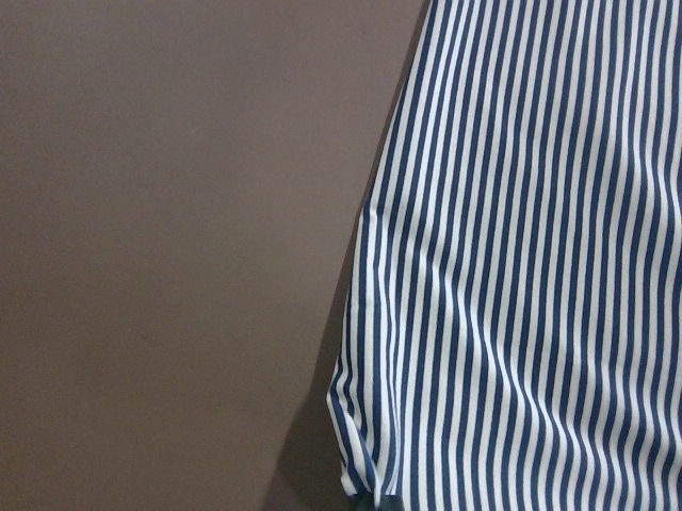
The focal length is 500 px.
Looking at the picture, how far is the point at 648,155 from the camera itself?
22.4 centimetres

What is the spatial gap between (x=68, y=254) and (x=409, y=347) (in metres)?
0.154

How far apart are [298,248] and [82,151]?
0.355 ft

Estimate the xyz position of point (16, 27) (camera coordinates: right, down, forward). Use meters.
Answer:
(-0.154, -0.110, 0.234)

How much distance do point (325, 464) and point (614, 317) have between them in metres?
0.138

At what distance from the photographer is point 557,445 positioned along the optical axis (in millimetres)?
200

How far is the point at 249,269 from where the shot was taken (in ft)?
0.714

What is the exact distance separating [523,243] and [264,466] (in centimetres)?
14.6

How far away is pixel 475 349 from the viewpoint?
207 mm

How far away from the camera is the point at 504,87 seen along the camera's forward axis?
0.230 m

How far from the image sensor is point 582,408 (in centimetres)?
20.5

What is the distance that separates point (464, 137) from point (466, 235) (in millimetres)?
46

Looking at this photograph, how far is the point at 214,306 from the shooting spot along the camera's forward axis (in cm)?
21.5

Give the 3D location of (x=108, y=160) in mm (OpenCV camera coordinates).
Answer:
(-106, -45, 224)

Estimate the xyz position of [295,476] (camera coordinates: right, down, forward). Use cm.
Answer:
(-1.9, 9.0, 20.4)

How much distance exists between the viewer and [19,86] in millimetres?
229

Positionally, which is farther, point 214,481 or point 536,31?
point 536,31

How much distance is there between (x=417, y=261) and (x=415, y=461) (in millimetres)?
82

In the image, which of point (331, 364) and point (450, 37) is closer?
point (331, 364)

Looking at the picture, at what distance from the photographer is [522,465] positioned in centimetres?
20.0
